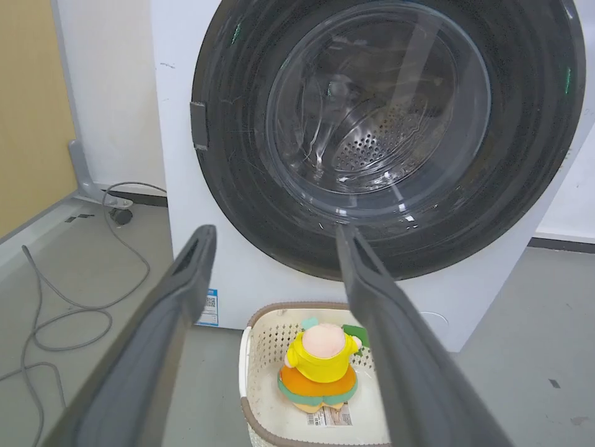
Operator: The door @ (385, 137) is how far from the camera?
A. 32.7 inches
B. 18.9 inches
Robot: B.
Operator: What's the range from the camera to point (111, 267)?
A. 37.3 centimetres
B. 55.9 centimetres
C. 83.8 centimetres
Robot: C.
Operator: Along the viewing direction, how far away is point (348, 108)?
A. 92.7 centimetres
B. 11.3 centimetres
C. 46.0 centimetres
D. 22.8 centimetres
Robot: C.
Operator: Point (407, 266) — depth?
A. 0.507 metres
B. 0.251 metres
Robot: A.
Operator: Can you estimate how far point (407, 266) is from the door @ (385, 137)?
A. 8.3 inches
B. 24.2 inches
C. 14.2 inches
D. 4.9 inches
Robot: A.
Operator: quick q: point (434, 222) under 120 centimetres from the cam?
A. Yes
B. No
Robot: A.
